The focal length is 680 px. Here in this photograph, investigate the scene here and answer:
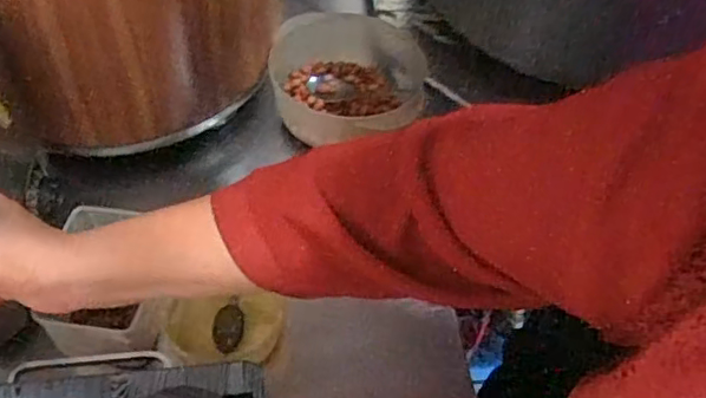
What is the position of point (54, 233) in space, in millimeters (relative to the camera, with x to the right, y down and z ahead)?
(-184, 21, 404)

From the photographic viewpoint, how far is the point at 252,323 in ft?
1.875

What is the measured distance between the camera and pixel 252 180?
41.5 cm

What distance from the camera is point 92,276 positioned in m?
0.393

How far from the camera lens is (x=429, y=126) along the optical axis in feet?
1.299

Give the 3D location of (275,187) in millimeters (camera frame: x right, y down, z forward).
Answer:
(-47, -7, 405)

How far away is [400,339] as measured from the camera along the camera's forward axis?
606 mm

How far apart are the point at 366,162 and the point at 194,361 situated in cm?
26.0

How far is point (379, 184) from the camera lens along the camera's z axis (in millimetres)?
390

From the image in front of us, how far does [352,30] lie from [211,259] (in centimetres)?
42.1

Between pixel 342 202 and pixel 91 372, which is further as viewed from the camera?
pixel 91 372

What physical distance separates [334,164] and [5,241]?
8.01 inches

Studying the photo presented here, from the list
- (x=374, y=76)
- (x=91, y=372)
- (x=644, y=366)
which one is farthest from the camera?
(x=374, y=76)

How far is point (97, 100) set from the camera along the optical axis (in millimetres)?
614

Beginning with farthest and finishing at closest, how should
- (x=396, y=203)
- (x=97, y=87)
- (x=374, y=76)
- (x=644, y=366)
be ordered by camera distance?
(x=374, y=76) → (x=97, y=87) → (x=396, y=203) → (x=644, y=366)

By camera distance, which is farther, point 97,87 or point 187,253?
point 97,87

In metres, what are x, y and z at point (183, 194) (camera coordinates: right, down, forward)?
(-0.182, -0.005, 0.718)

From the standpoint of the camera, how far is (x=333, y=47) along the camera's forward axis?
0.760 meters

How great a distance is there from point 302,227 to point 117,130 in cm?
33.6

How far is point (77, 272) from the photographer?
39.2 centimetres

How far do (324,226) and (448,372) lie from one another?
271 mm

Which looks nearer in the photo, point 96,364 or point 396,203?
point 396,203

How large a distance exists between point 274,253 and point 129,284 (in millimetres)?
92
